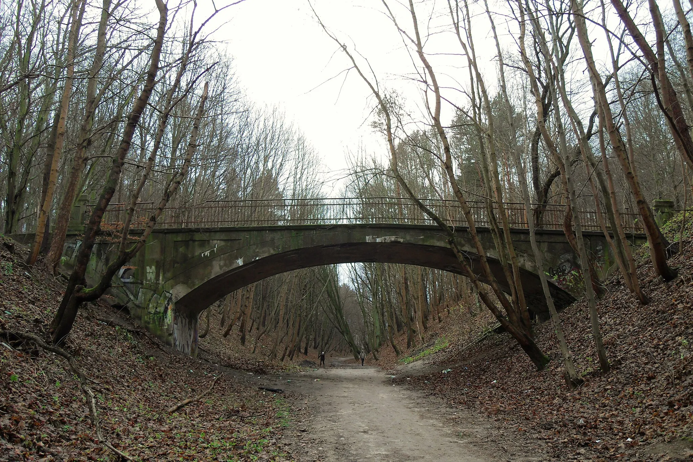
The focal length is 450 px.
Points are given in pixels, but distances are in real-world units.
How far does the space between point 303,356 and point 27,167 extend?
2508 centimetres

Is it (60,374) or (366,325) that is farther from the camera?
(366,325)

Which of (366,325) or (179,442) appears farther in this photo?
(366,325)

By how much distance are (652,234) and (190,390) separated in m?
9.16

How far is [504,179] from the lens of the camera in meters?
19.5

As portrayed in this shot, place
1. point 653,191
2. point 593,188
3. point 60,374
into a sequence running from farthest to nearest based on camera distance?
point 653,191, point 593,188, point 60,374

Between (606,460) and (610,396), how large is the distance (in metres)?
2.19

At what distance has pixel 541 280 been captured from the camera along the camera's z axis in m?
8.88

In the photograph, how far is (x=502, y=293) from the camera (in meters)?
9.55

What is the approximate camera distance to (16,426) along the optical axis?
12.7ft

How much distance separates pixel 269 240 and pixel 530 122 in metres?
9.75

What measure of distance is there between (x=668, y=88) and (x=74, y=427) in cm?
846

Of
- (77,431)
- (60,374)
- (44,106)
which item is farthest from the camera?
(44,106)

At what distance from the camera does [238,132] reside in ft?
64.7

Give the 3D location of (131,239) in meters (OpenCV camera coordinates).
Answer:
(-6.00, 0.24, 12.68)

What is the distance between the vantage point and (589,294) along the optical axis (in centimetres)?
723

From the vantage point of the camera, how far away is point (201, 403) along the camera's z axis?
7.83 metres

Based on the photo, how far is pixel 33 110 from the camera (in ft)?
34.5

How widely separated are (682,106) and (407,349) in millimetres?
16380

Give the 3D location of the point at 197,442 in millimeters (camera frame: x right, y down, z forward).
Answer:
(-1731, 2460, 5270)

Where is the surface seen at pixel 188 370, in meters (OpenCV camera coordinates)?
(-3.90, 3.45, 11.19)

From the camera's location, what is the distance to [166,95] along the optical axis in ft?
33.8

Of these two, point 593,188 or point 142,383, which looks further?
point 593,188
